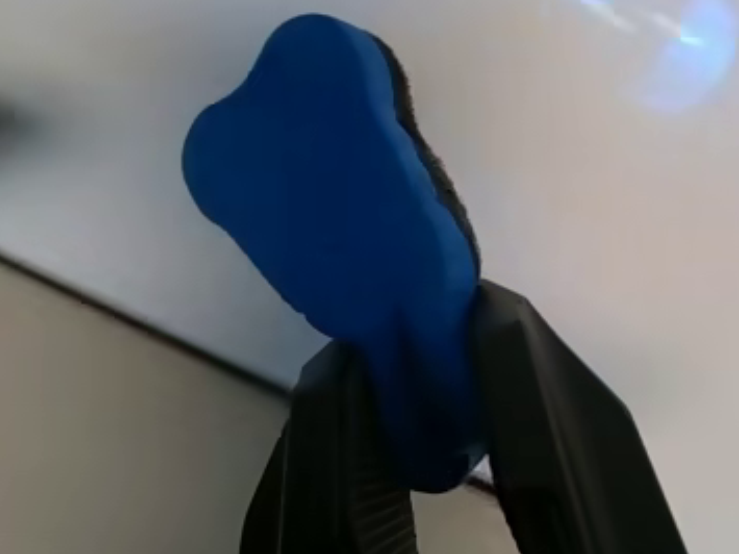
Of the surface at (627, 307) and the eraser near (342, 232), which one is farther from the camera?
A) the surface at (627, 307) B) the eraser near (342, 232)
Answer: A) the surface at (627, 307)
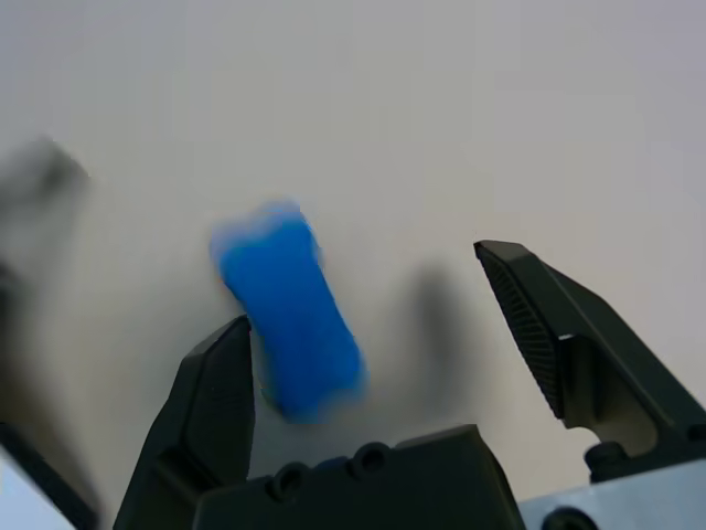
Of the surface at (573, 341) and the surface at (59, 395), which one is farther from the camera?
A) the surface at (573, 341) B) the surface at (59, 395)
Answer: B) the surface at (59, 395)
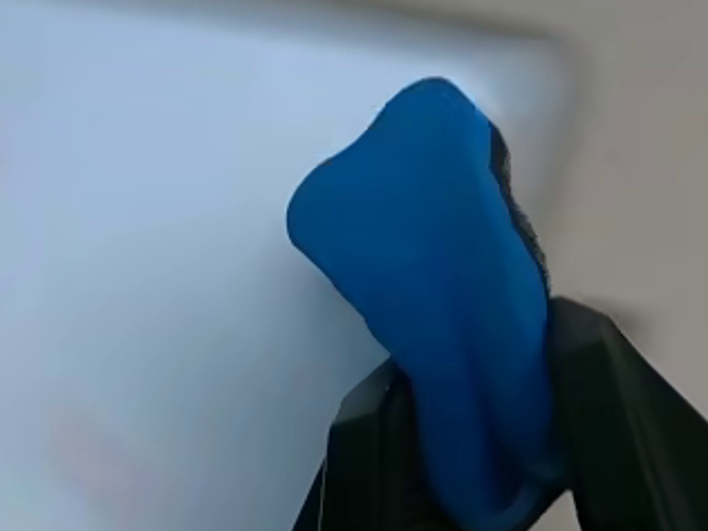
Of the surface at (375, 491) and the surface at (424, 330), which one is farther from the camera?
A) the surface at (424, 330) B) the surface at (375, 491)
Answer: A) the surface at (424, 330)
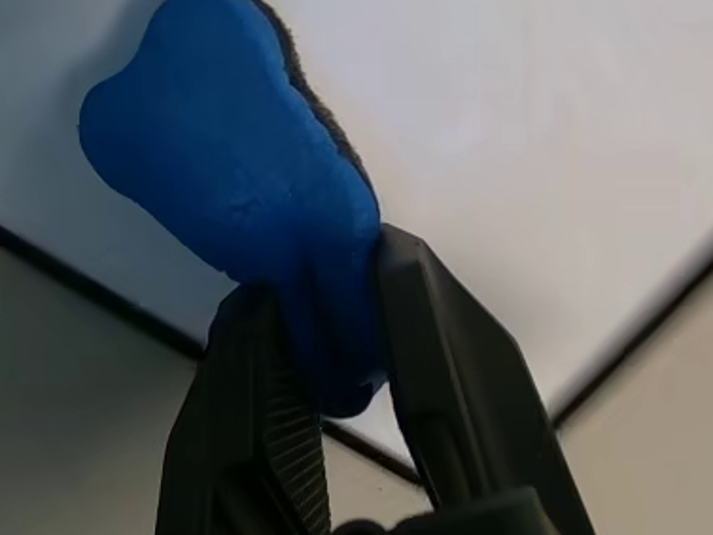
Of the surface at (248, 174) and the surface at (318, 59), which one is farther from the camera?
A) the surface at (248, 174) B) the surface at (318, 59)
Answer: B) the surface at (318, 59)
